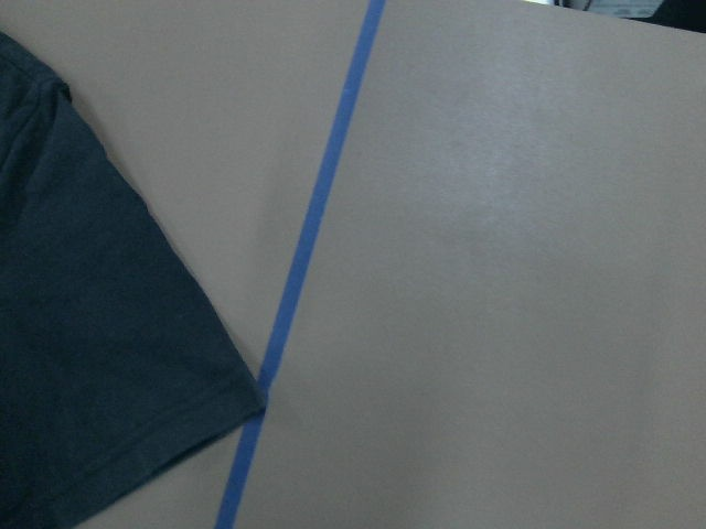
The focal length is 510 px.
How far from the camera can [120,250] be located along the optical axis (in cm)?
30.1

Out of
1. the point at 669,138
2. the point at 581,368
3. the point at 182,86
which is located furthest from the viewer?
the point at 182,86

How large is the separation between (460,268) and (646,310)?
0.335ft

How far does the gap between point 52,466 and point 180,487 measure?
73 millimetres

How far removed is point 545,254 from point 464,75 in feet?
0.392

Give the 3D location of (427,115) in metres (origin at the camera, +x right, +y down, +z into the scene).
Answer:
(0.044, -0.089, 0.308)

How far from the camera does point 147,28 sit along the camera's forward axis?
1.088ft

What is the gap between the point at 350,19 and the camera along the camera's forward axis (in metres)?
0.324

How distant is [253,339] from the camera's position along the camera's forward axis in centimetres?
28.8

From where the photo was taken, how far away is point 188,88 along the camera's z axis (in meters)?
0.321

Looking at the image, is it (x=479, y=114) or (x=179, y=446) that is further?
(x=479, y=114)

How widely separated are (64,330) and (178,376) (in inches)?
2.90

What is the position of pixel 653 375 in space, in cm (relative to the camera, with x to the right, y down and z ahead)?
(15.8, 6.0, 27.0)

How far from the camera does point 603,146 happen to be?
0.298 meters

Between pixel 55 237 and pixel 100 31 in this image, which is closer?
pixel 55 237

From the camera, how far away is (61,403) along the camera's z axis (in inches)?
11.25

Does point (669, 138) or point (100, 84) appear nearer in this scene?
point (669, 138)

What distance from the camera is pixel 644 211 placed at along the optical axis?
28.9 cm

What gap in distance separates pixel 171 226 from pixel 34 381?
0.381ft

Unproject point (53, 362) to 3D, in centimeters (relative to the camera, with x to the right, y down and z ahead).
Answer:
(-17.2, 5.7, 29.0)

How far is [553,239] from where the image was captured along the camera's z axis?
0.288 m

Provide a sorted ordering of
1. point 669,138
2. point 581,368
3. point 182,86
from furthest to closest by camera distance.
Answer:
point 182,86 > point 669,138 > point 581,368
